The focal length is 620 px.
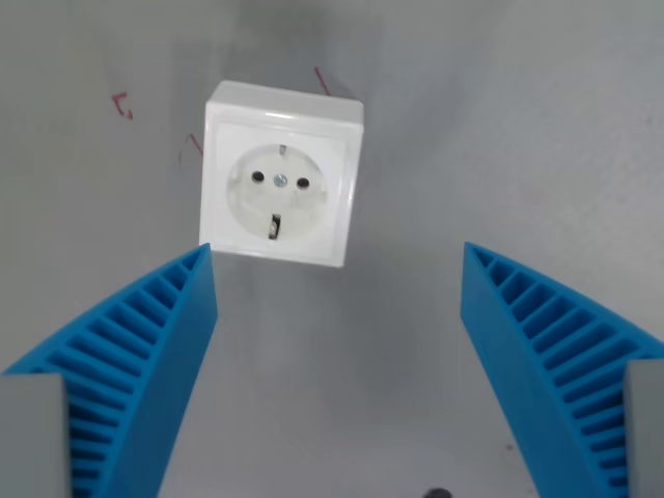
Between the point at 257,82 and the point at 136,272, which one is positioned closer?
the point at 257,82

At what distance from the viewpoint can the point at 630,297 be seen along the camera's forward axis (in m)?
0.323

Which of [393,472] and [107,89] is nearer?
[107,89]

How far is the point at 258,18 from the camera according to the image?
266 mm

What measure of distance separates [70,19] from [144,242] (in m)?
0.104

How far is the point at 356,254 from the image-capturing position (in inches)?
12.28

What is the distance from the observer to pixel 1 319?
12.79 inches

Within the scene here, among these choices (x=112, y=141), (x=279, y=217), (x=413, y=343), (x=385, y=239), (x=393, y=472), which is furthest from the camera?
(x=393, y=472)

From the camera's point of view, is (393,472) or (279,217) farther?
(393,472)

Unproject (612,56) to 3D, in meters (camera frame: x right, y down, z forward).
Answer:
(0.120, -0.086, 0.274)

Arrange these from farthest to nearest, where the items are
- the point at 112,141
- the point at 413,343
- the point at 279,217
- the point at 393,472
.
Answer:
1. the point at 393,472
2. the point at 413,343
3. the point at 112,141
4. the point at 279,217

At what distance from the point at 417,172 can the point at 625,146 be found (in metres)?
0.095

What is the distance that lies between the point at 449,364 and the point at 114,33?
22.9cm

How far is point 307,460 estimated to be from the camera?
366 mm

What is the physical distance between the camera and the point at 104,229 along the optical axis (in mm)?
305

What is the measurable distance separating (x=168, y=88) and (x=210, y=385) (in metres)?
0.158

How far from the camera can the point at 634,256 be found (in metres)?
0.314

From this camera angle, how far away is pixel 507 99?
0.922ft

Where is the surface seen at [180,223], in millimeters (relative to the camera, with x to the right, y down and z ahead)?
(-75, -15, 304)

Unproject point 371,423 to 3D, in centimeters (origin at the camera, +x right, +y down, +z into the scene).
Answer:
(2.0, 9.5, 35.5)

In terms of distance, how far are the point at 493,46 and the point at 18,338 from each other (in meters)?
0.275

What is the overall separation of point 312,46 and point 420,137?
6.3 centimetres

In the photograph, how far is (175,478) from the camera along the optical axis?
370 millimetres
